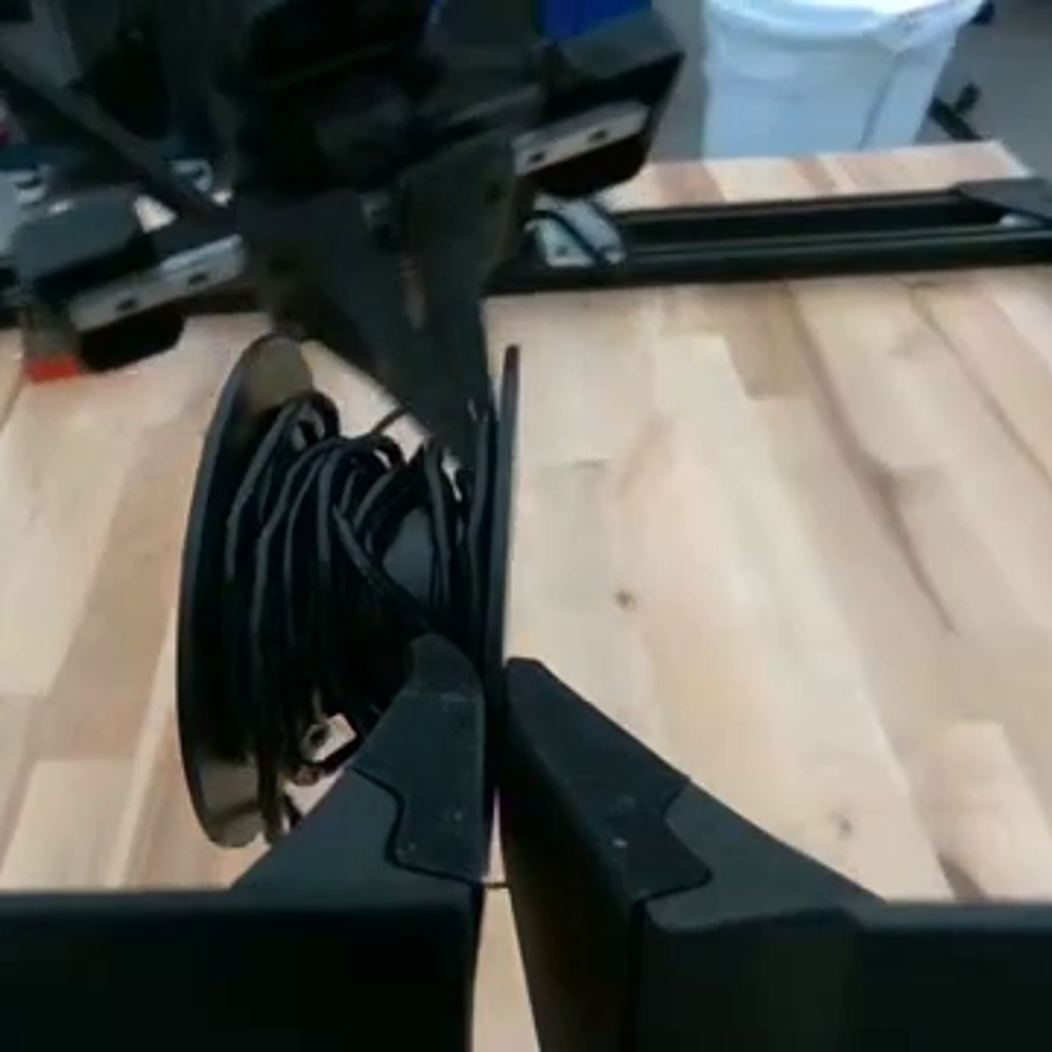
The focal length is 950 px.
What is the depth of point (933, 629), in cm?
41.4
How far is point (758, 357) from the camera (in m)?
0.56
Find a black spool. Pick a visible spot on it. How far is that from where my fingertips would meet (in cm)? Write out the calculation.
Where the fingertips would meet: pixel (491, 691), depth ≈ 10.9 cm
Black spool: pixel (346, 527), depth ≈ 12.6 cm
Forward = object depth − fingertip depth = 12.6 − 10.9 = 1.7 cm
Right of the fingertips ≈ -1.8 cm
Down from the fingertips ≈ -1.9 cm
Straight-line distance = √(forward² + right² + down²) = √(1.7² + (-1.8)² + (-1.9)²) = 3.1 cm
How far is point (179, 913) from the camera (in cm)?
3.5
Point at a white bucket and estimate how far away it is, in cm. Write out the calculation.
Location: (825, 68)
Edge pixels: (705, 78), (939, 78)
Apparent span = 939 − 705 = 234 px
Physical span ≈ 38.1 cm
Distance = focal length × physical span ÷ apparent span = 950 × 38.1 ÷ 234 = 154.7 cm
